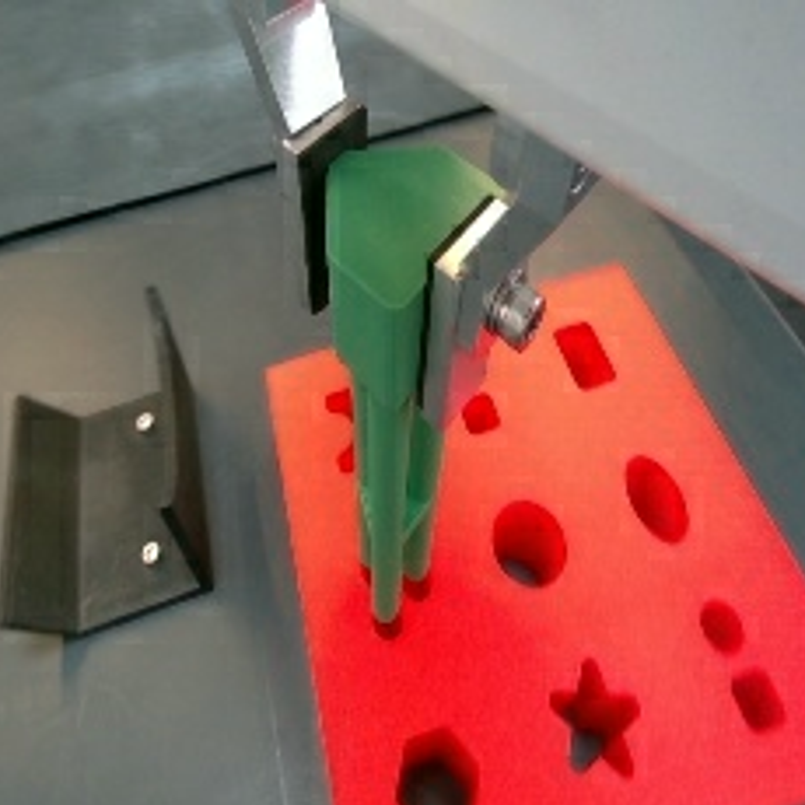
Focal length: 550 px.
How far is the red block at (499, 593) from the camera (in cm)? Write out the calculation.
True size ≈ 22.7 cm
Edge pixels: (305, 625), (785, 548)
Size in pixels = √((785 - 305)² + (625 - 548)²) = 486 px
Depth = focal length · true size / size in pixels = 550 · 22.7 / 486 = 25.7 cm
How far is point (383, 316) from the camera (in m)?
0.12
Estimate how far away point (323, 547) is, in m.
0.27
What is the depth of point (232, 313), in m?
0.41
